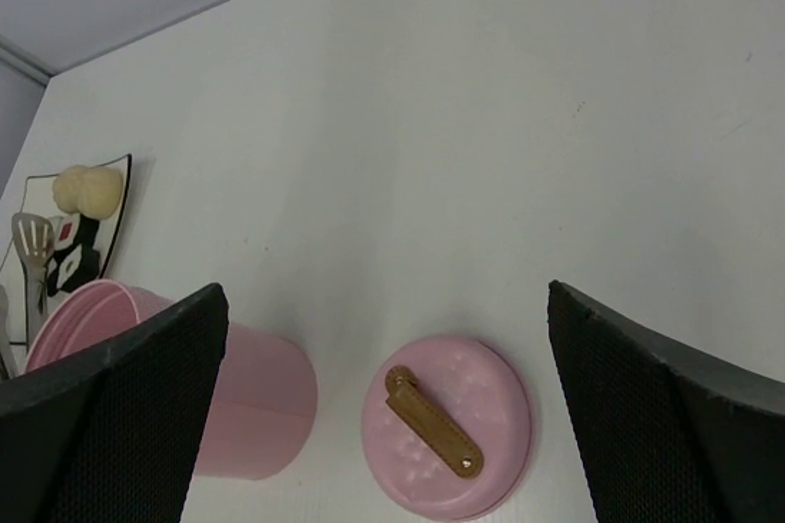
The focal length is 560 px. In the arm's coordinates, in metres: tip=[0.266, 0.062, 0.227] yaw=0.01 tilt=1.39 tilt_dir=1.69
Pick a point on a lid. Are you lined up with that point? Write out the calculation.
Lid: at (487, 391)
Going straight down, the gripper lands at: (572, 412)
Gap right in the picture ≈ -0.041 m
Gap up in the picture ≈ 0.011 m
Picture right, in the arm's axes = (cos(yaw), sin(yaw)) = (cos(0.01), sin(0.01)) = (1.000, 0.010)
Picture up, in the arm's axes = (-sin(yaw), cos(yaw)) = (-0.010, 1.000)
Move = gap right × picture right + gap up × picture up = -0.041 × (1.000, 0.010) + 0.011 × (-0.010, 1.000) = (-0.041, 0.011) m
Goal = tip + move = (0.266, 0.062) + (-0.041, 0.011) = (0.225, 0.073) m
Distance to move = √((-0.041)² + 0.011²) = 0.042 m
Lined up (within 0.02 m)? 0.042 ≥ 0.02, so no
